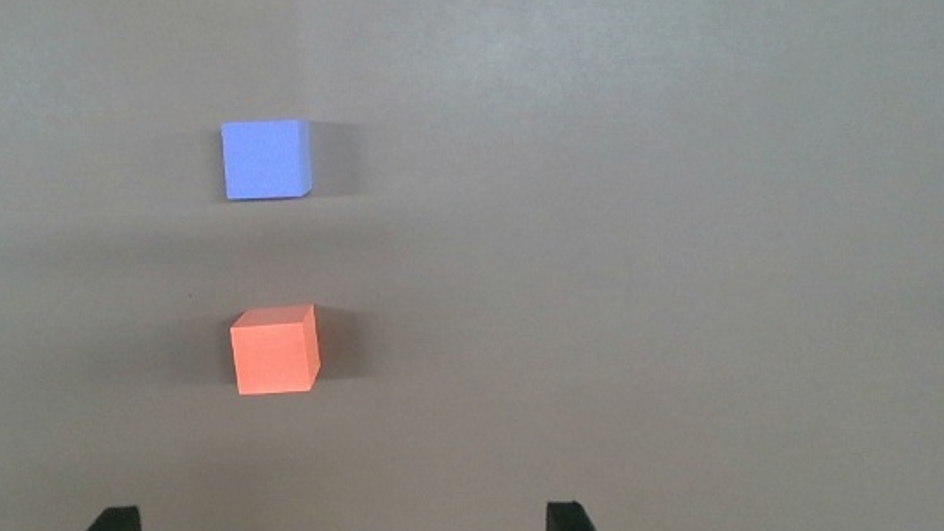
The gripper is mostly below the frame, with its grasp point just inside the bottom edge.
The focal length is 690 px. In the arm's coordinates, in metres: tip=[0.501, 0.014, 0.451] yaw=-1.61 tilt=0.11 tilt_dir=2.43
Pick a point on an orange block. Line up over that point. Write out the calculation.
Orange block: at (275, 349)
Going straight down, the gripper lands at: (406, 232)
Error right in the image ≈ -0.108 m
Error up in the image ≈ -0.088 m
Image right, in the arm's axes = (cos(yaw), sin(yaw)) = (cos(-1.61), sin(-1.61)) = (-0.039, -0.999)
Image up, in the arm's axes = (-sin(yaw), cos(yaw)) = (0.999, -0.039)
Move = error right × image right + error up × image up = -0.108 × (-0.039, -0.999) + (-0.088) × (0.999, -0.039) = (-0.084, 0.111) m
Target = tip + move = (0.501, 0.014) + (-0.084, 0.111) = (0.417, 0.125) m
Distance to move = √((-0.084)² + 0.111²) = 0.139 m
Lined up already (within 0.02 m)? 0.139 ≥ 0.02, so no
